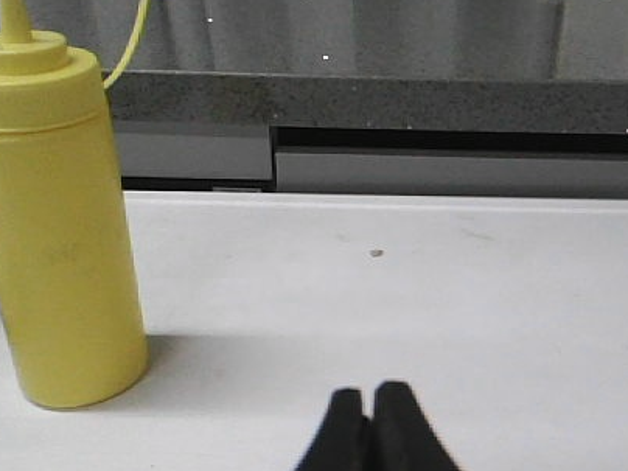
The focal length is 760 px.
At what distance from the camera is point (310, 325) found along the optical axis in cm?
44.2

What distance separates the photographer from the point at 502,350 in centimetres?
41.4

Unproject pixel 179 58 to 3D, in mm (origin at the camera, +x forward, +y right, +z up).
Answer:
(586, -100, 133)

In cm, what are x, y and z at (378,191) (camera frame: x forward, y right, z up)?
(59.8, 5.1, 3.4)

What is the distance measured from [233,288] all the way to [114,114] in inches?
7.05

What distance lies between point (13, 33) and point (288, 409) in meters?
0.207

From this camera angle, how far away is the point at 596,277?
47.7 centimetres

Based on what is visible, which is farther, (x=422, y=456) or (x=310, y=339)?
(x=310, y=339)

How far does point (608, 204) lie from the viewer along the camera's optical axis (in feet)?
1.858

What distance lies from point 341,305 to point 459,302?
72 mm

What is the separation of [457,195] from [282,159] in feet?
0.458

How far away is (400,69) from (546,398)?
0.276 metres

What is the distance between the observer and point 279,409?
1.246ft

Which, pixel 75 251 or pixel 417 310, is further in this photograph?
pixel 417 310

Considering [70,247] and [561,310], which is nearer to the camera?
[70,247]

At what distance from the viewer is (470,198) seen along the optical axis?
0.585 meters

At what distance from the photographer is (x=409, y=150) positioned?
0.594m

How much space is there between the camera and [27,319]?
0.356 m

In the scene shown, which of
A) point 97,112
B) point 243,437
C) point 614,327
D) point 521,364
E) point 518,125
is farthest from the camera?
point 518,125

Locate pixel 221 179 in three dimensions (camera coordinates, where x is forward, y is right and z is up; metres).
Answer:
(0.608, -0.072, 0.044)

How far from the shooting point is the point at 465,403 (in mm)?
378

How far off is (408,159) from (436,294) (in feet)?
0.496

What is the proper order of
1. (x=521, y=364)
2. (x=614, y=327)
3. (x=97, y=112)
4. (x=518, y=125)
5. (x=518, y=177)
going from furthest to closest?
(x=518, y=177) → (x=518, y=125) → (x=614, y=327) → (x=521, y=364) → (x=97, y=112)
